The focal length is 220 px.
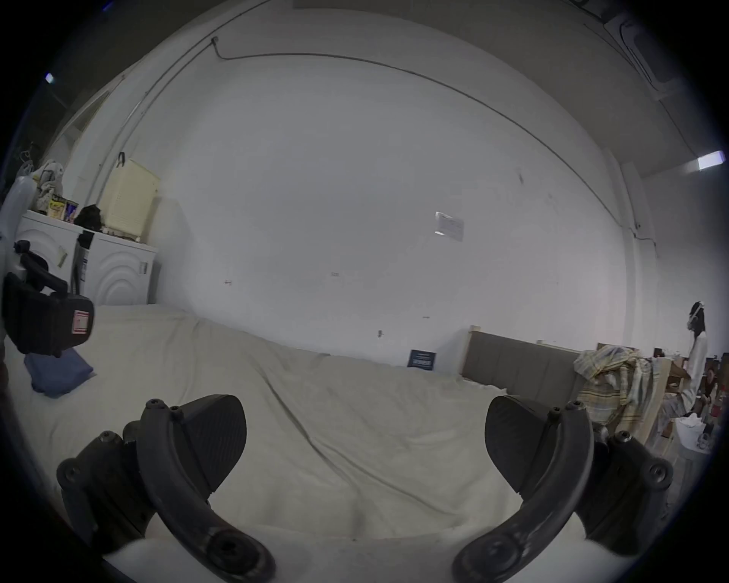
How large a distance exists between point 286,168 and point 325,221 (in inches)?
19.06

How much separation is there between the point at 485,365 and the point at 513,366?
21.7 centimetres

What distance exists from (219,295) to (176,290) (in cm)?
37.7

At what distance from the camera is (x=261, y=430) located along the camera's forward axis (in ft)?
1.223

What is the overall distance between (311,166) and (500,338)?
154.3 cm

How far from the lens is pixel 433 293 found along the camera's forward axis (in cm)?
133.7

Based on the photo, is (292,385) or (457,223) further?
(457,223)

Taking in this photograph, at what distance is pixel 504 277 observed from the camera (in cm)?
142.7

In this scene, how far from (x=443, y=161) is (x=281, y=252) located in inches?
53.11

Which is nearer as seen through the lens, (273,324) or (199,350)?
(199,350)

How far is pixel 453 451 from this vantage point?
42.3cm

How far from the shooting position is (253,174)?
119.7 cm

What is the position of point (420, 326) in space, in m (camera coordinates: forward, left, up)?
(1.316, -0.351, -0.219)

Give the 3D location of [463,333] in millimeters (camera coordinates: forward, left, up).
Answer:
(1357, -676, -284)

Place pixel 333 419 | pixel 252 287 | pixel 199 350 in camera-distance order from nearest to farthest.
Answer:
1. pixel 333 419
2. pixel 199 350
3. pixel 252 287

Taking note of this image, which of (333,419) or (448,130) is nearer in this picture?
(333,419)

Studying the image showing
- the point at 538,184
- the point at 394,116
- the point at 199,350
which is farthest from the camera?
the point at 538,184

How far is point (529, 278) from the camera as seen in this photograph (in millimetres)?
1469

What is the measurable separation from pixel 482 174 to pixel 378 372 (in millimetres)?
1695

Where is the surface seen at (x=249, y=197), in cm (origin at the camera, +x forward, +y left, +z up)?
(119.2, 74.7, 61.0)

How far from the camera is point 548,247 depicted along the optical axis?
1.523 m

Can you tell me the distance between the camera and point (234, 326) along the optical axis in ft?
3.798

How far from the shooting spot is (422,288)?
1.327 m
